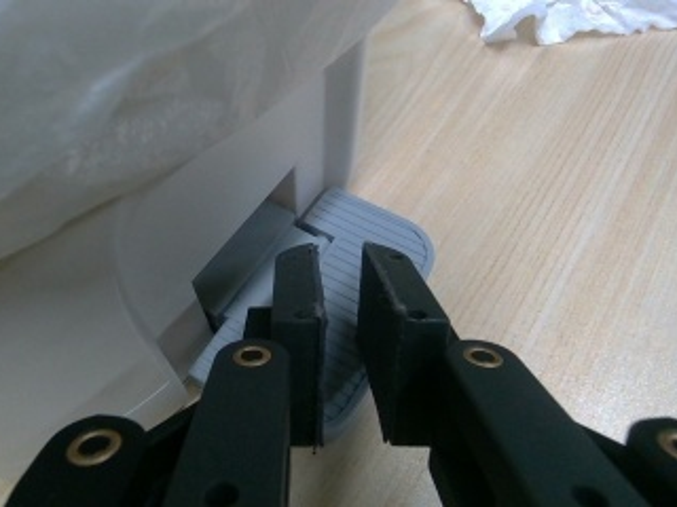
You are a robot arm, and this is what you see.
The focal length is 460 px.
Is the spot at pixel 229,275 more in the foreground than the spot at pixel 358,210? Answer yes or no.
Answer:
Yes
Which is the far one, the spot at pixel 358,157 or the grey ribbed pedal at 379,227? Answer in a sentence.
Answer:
The spot at pixel 358,157 is more distant.
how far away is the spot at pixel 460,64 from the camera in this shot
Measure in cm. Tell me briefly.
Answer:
Roughly 20.2 cm.
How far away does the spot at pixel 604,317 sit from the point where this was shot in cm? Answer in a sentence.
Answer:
I'd say 12.8 cm.
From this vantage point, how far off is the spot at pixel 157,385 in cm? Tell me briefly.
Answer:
Approximately 9.2 cm.
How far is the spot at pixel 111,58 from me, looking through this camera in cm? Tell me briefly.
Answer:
3.1 cm.
